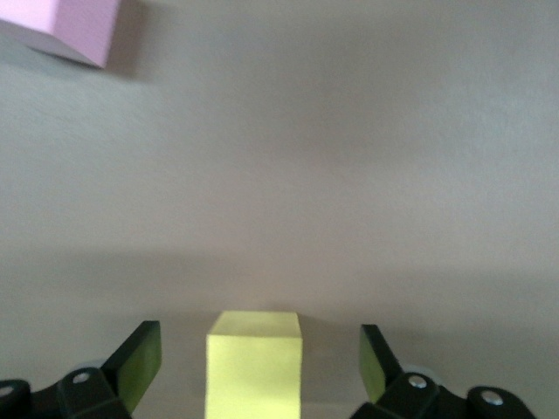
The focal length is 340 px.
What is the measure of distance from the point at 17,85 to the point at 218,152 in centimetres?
16.3

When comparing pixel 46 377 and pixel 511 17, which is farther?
pixel 46 377

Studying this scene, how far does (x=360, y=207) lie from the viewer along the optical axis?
264 millimetres

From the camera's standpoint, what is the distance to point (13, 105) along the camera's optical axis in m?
0.260

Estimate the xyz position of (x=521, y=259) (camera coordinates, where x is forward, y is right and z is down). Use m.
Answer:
(0.267, 0.191, 0.037)

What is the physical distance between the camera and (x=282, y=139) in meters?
0.260

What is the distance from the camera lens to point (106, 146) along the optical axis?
0.262m

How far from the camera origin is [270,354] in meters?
0.211

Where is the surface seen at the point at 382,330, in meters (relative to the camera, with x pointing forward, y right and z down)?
(0.273, 0.081, 0.095)

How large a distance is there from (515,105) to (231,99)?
217 millimetres

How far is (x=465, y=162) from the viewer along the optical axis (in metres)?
0.260

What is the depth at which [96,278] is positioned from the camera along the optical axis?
27.1 centimetres

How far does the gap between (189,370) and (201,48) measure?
256 millimetres

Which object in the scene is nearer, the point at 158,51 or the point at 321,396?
the point at 158,51

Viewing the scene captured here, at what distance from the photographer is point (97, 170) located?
0.264 m

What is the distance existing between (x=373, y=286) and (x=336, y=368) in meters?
0.074

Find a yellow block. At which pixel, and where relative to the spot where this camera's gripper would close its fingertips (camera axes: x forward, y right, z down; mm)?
(253, 361), offset (47, -8, 31)
